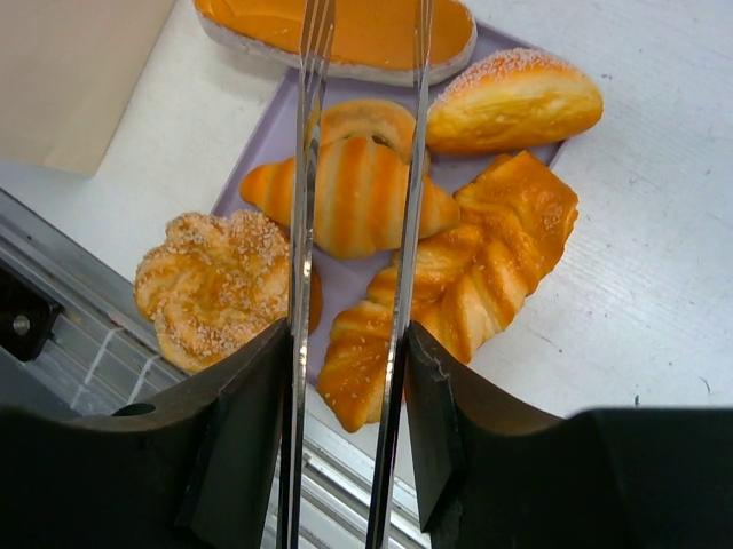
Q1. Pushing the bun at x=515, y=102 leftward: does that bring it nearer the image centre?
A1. yes

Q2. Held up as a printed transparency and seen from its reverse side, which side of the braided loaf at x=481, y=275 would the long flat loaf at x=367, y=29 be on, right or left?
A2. right

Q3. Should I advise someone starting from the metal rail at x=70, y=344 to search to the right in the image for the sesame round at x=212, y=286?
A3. yes

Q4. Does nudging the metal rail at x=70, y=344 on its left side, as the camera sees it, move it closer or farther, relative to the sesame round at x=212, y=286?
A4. closer

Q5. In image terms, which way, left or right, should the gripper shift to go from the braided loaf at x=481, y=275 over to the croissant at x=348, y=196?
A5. left

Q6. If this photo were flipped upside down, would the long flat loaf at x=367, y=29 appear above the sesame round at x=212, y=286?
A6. no

